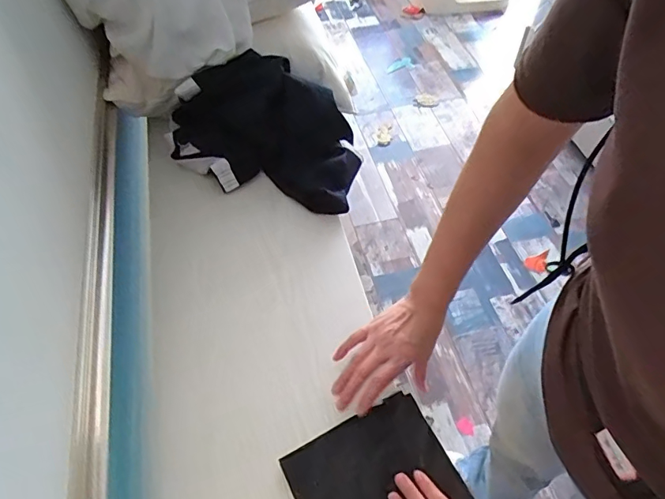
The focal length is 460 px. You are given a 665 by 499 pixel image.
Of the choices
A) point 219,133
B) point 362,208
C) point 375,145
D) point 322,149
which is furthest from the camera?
point 375,145

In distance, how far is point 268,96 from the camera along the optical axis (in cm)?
69.1

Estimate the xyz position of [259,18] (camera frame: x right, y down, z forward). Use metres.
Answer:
(-0.114, -0.359, 0.719)

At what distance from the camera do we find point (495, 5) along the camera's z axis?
7.854 ft

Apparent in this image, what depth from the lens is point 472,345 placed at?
1.337m

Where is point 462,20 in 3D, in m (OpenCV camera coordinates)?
(0.644, -1.133, 2.294)

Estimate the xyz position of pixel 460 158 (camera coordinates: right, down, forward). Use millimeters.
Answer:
(489, -347, 1762)

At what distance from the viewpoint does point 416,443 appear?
1.725ft

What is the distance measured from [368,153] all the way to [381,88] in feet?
1.390

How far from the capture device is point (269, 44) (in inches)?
31.39

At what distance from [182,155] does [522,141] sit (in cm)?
50.6

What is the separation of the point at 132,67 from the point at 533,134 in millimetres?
562

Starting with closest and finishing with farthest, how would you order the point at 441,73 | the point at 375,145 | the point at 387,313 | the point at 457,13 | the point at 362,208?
the point at 387,313 → the point at 362,208 → the point at 375,145 → the point at 441,73 → the point at 457,13

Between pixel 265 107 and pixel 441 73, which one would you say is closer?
pixel 265 107

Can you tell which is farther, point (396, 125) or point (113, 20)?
point (396, 125)

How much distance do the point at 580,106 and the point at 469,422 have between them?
1.051m

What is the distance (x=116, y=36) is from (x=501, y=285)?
125.4cm

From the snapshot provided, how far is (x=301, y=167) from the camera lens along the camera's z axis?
2.414 ft

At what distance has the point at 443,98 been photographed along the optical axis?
197.4cm

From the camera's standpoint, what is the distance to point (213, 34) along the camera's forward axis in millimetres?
669

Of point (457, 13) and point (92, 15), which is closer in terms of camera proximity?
point (92, 15)

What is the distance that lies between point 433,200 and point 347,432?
1230mm

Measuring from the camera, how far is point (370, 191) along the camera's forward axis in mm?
1671
